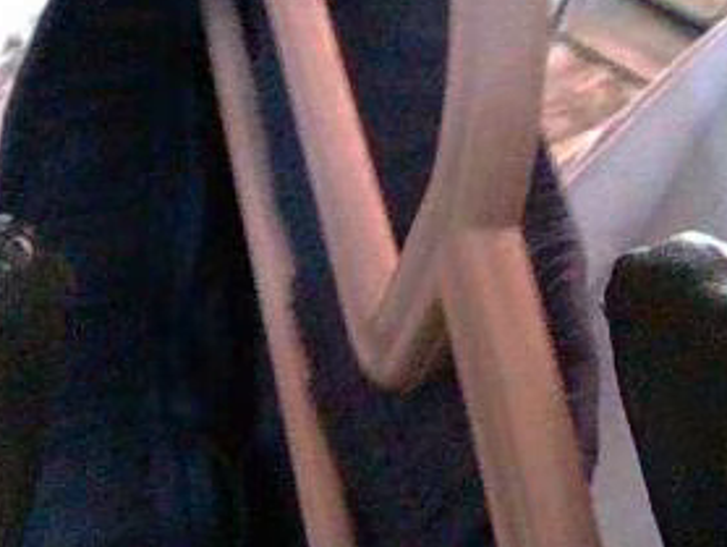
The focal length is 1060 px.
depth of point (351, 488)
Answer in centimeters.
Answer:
12.6cm.
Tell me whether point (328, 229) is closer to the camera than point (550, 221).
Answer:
no
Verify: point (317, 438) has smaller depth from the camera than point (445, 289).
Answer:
no
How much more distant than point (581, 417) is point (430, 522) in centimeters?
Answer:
by 2.2cm
